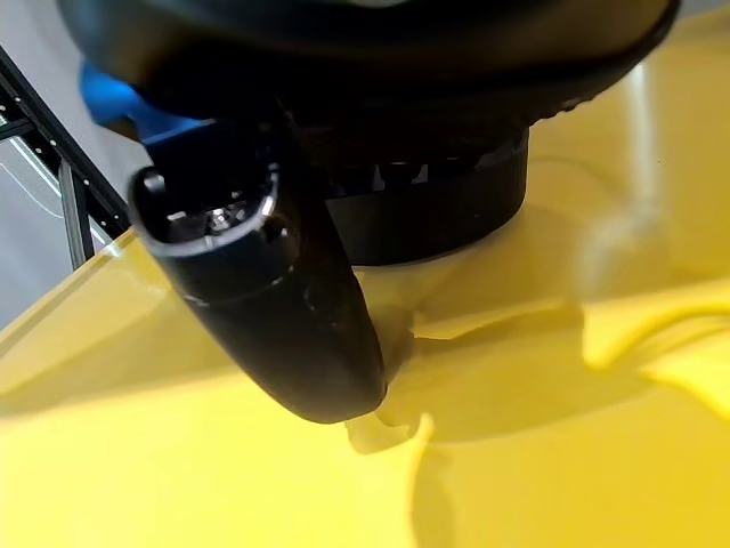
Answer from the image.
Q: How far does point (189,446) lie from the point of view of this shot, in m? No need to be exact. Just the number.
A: 0.12
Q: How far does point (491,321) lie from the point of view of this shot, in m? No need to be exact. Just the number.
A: 0.11
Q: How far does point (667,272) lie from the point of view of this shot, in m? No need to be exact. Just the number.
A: 0.10
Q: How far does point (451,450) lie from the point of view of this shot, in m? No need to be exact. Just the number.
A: 0.08
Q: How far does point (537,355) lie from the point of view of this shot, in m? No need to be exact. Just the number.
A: 0.10
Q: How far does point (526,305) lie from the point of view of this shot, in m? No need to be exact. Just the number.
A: 0.11
